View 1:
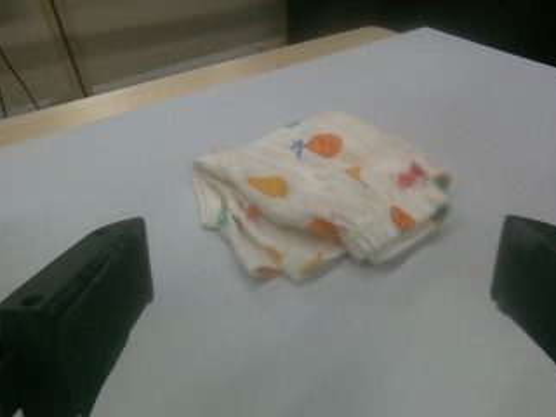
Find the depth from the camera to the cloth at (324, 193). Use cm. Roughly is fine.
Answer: 25
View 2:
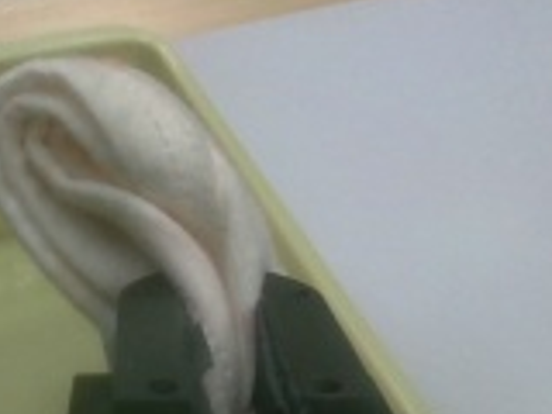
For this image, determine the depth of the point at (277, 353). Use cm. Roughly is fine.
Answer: 9
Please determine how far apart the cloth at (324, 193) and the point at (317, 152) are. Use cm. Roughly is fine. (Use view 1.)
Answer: 6
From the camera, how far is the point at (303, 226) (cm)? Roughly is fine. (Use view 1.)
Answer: 22
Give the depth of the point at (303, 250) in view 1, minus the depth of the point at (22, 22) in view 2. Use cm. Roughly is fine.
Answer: -21
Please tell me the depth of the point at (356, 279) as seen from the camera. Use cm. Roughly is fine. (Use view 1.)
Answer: 22
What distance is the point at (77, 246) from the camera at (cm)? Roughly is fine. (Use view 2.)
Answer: 12
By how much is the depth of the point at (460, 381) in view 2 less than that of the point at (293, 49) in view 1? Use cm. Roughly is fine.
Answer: 26
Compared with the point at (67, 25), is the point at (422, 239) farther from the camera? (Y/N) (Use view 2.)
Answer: N.
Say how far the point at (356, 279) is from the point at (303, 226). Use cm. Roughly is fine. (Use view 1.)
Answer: 4
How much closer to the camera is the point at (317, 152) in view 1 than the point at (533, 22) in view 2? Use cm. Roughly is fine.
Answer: 19
